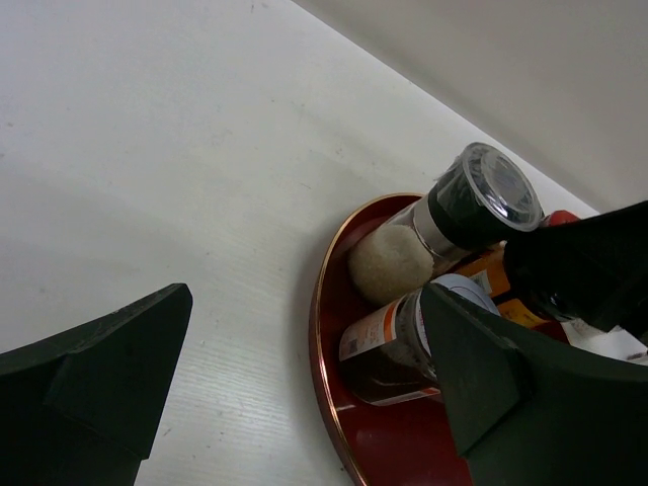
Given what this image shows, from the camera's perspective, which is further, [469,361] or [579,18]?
[579,18]

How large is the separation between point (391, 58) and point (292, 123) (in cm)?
25.7

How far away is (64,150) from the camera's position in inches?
9.76

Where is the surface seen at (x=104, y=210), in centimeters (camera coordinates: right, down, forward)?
(-13.2, -2.4, 24.4)

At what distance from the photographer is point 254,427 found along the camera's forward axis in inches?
9.07

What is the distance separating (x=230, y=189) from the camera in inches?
11.80

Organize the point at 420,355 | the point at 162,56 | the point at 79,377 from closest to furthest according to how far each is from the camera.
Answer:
the point at 79,377
the point at 420,355
the point at 162,56

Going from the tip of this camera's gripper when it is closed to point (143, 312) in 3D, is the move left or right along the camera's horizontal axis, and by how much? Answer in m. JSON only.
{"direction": "left", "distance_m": 0.044}

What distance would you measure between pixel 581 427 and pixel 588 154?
69.7 cm

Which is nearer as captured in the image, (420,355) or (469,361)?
(469,361)

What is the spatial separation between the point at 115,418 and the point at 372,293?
22.0 centimetres

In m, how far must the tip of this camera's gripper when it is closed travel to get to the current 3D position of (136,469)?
0.076

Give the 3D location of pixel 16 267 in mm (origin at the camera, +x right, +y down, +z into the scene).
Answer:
(-158, 10, 206)

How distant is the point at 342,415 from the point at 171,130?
0.786ft

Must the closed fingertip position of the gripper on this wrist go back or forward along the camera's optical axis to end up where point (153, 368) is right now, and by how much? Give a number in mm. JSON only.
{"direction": "back", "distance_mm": 32}

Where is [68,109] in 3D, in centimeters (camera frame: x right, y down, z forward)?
(-16.7, -9.3, 26.2)

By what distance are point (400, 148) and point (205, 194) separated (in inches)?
9.85

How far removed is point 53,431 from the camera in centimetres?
7.4

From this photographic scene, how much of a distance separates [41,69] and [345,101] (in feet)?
0.917

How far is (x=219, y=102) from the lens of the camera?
1.100ft

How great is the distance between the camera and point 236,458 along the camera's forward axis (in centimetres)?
21.8

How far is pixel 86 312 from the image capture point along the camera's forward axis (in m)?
0.213

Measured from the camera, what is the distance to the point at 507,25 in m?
0.482

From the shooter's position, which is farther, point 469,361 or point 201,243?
point 201,243

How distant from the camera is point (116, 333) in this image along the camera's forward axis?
0.316 feet

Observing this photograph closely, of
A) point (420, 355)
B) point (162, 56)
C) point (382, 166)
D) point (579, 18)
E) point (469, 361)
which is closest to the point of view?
point (469, 361)

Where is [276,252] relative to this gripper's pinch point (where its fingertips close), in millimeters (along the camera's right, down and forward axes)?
(-25, -14, 145)
